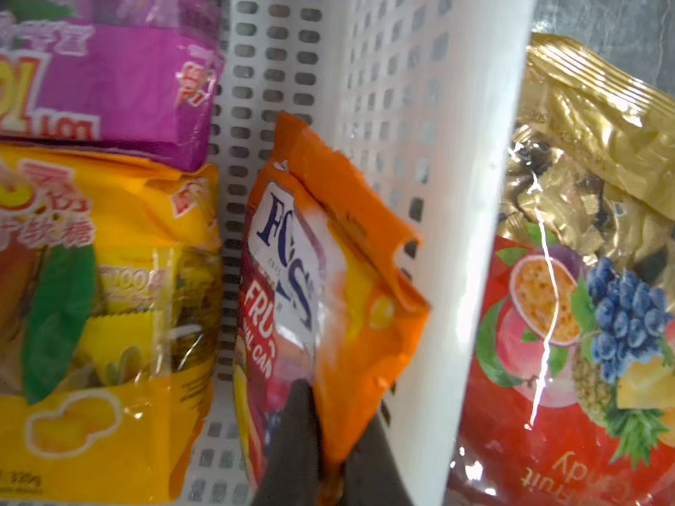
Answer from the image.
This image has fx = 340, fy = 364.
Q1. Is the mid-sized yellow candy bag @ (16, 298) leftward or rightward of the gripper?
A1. Left

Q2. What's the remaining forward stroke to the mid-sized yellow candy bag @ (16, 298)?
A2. 32 mm

